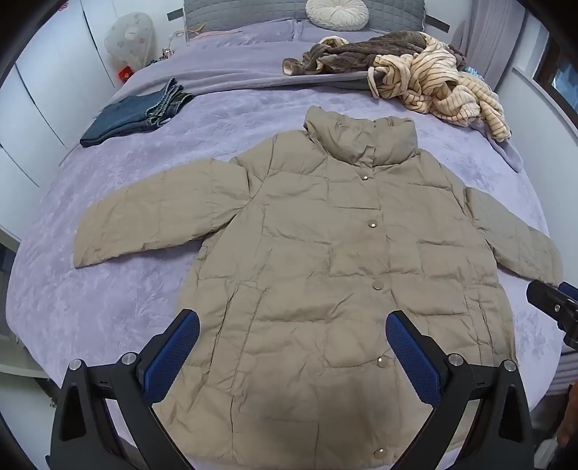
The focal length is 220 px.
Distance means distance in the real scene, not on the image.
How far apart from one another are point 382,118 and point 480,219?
30.2 cm

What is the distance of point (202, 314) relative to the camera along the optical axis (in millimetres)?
270

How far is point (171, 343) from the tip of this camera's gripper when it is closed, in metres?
0.07

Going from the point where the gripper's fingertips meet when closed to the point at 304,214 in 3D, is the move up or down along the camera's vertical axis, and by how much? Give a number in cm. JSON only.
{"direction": "up", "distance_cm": 8.6}

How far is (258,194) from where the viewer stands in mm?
357

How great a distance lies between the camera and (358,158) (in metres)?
0.38

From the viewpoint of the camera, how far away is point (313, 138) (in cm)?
38.8

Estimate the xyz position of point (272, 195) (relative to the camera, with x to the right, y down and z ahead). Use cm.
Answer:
(-3.0, -8.4, 35.7)

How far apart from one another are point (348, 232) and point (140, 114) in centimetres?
66.0

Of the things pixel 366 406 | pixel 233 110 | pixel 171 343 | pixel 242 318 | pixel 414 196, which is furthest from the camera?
pixel 233 110

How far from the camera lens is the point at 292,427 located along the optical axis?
0.648 ft

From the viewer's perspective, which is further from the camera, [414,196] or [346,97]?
[346,97]

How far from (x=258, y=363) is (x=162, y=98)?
73.7cm

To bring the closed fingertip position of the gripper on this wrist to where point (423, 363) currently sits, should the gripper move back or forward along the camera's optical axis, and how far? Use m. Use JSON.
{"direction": "back", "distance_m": 0.063}

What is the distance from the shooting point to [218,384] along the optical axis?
23.5 centimetres

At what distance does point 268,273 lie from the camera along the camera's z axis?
30.0 centimetres

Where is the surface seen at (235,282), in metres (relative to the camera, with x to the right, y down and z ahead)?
(-0.075, 0.049, 0.296)

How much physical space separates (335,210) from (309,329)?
0.619 ft

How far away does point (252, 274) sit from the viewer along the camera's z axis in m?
0.30

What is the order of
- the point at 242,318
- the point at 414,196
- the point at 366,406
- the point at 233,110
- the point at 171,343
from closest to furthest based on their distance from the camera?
1. the point at 171,343
2. the point at 366,406
3. the point at 242,318
4. the point at 414,196
5. the point at 233,110

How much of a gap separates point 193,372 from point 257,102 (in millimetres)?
614

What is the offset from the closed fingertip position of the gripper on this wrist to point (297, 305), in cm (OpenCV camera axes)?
(0.8, 3.8, 14.2)

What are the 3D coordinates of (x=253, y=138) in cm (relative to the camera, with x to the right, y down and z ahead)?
(-8.2, -23.7, 43.9)

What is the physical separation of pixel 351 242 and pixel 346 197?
8.4 centimetres

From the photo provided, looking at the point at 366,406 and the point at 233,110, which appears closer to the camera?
the point at 366,406

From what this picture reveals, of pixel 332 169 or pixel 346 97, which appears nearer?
pixel 332 169

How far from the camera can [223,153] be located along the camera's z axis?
421 mm
